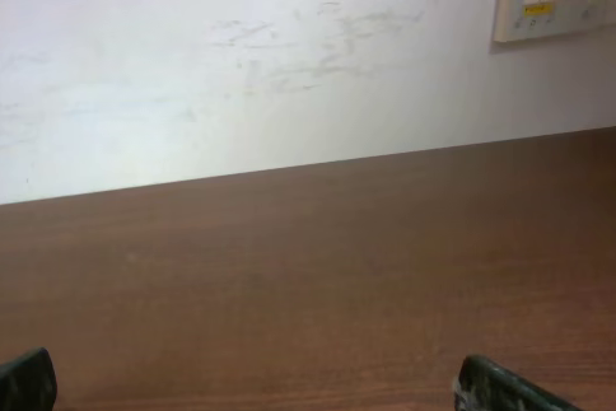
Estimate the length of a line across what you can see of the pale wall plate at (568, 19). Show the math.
Actual size ~ 13.7 cm
Opposite edges: (495, 20), (603, 20)
Size in pixels = 603 - 495 = 108 px
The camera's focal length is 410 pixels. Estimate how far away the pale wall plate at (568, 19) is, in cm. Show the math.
Distance = focal length * actual size / size in pixels = 410 * 13.7 / 108 = 52.0 cm
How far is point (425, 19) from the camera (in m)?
0.520
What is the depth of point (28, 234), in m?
0.542
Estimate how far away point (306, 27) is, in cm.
52.3
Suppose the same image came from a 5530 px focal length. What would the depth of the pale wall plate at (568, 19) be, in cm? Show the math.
Distance = focal length * actual size / size in pixels = 5530 * 13.7 / 108 = 701.5 cm
